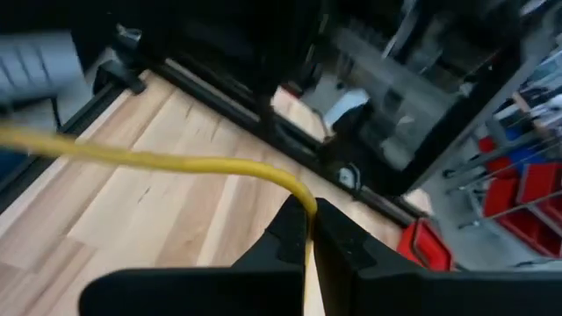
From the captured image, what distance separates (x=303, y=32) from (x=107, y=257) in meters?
0.300

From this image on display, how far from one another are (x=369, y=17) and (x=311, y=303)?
1.301 feet

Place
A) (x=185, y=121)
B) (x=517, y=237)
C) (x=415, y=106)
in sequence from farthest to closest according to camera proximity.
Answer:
(x=517, y=237) → (x=185, y=121) → (x=415, y=106)

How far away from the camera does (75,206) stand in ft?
0.958

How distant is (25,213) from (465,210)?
345.7 centimetres

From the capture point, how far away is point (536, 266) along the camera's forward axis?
3124 millimetres

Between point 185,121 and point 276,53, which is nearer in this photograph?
point 276,53

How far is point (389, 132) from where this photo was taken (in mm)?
92

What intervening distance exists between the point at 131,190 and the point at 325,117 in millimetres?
482

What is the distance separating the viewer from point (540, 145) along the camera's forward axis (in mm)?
2617

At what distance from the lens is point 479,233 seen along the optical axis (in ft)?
9.643

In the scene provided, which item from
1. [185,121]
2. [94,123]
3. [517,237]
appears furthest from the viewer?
[517,237]

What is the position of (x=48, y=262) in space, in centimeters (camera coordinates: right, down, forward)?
(-21.3, 9.4, 25.7)

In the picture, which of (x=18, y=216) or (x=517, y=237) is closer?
(x=18, y=216)

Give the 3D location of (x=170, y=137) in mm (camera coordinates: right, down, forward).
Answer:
(-159, -32, 407)

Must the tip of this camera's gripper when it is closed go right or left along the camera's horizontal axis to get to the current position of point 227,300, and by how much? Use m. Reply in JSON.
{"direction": "left", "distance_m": 0.017}

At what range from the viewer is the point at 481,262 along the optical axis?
2.626 m

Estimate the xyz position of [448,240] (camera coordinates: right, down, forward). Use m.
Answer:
(1.452, 0.711, 2.472)

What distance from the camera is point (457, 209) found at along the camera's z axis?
2.939 m

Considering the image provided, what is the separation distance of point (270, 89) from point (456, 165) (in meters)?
3.879

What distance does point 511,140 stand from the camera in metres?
2.875

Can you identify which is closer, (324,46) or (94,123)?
(324,46)

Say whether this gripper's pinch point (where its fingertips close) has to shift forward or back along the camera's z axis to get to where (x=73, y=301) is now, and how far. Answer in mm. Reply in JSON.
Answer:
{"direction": "forward", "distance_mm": 144}

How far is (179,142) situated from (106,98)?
10.9 cm

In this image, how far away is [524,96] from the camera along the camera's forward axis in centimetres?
309.8

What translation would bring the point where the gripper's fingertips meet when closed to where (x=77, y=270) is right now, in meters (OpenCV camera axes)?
(-0.203, 0.086, 0.157)

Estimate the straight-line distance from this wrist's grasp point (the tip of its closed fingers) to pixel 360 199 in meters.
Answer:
0.519
